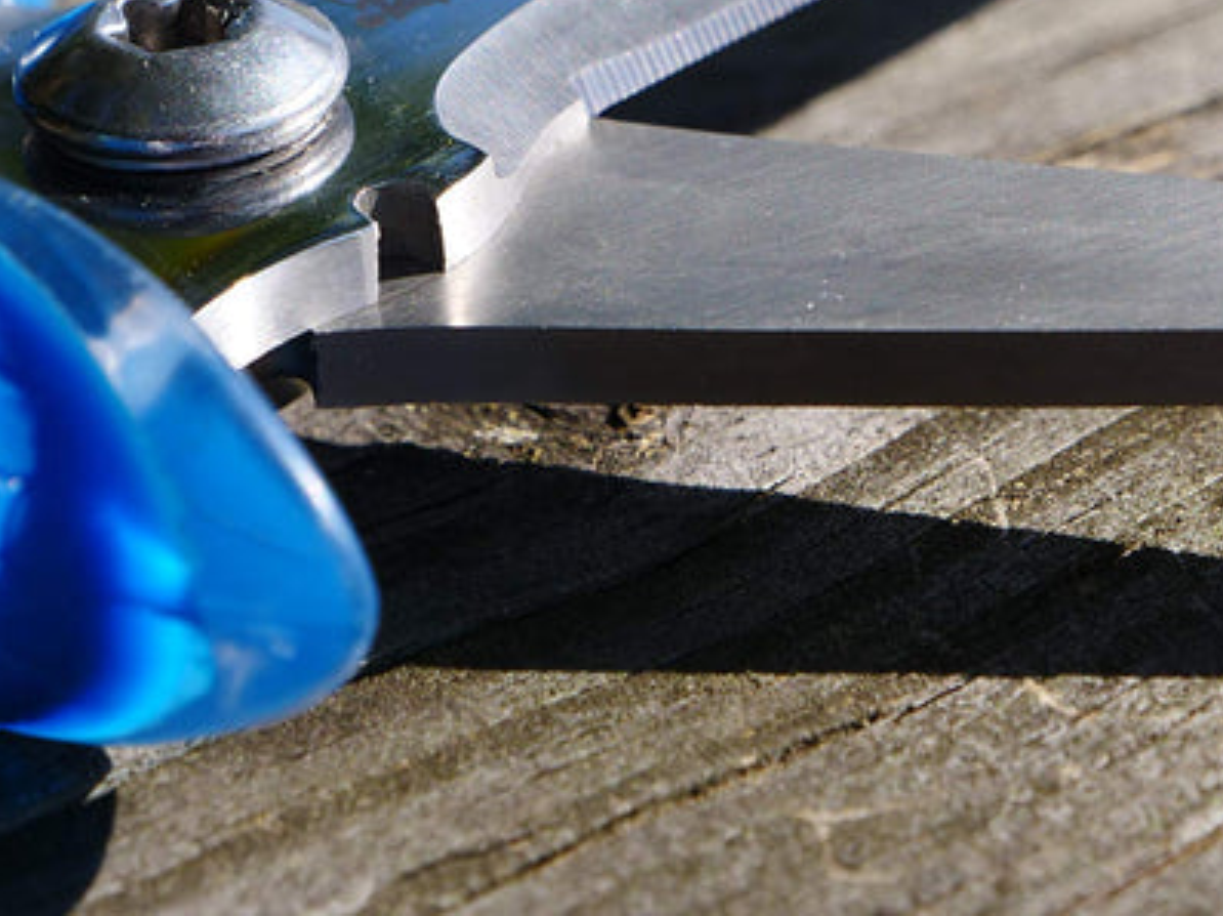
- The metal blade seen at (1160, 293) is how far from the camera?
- 14.2 cm
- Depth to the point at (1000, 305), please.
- 14.2 cm
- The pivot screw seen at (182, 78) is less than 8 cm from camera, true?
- no
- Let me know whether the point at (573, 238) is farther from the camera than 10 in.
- no
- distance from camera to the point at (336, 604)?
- 13.0 cm
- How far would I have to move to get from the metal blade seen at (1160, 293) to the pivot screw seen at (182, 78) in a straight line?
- 3.2 cm
